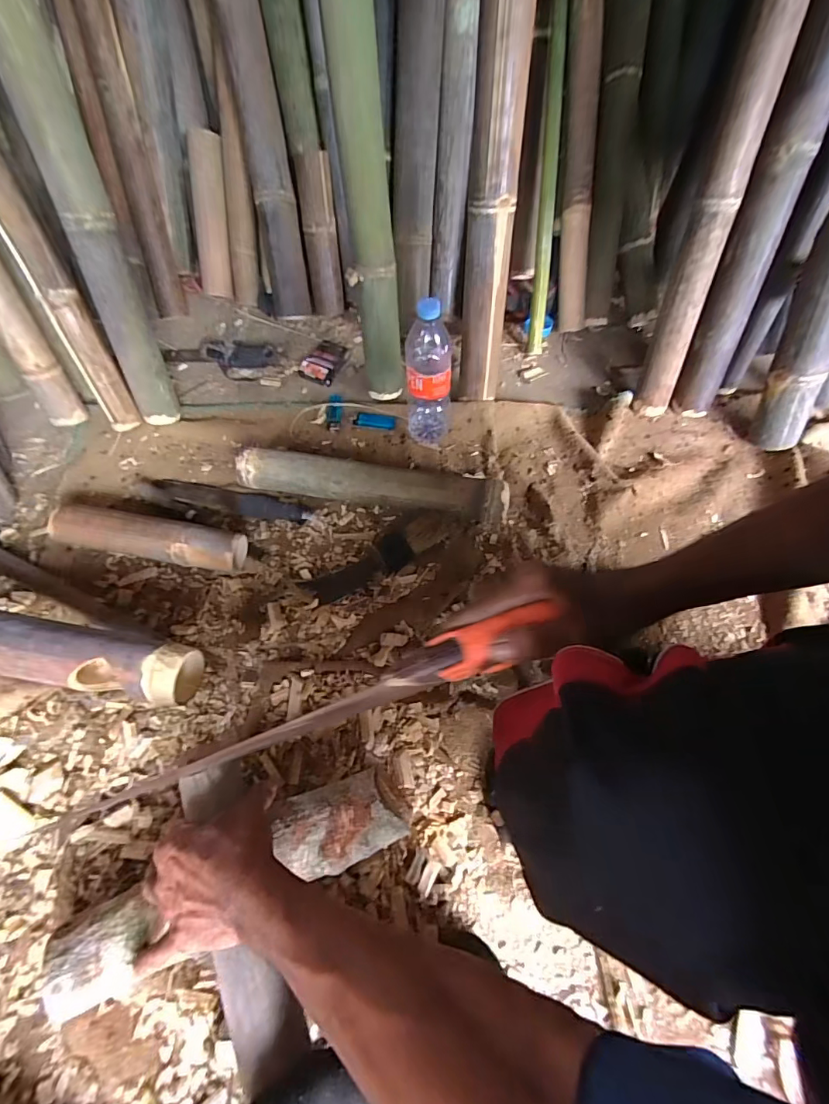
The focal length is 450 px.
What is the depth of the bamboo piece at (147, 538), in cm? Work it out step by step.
Edges: (48, 521), (247, 555)
Physical size: about 28.6 cm
Size in pixels = sqrt((247 - 48)^2 + (555 - 521)^2) = 202 px
Distance from the camera = focal length * physical size / size in pixels = 450 * 28.6 / 202 = 63.7 cm
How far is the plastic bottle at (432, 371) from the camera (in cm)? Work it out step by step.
Edges: (428, 296), (428, 445)
Physical size: about 23.3 cm
Size in pixels = 445 - 296 = 149 px
Distance from the camera = focal length * physical size / size in pixels = 450 * 23.3 / 149 = 70.4 cm
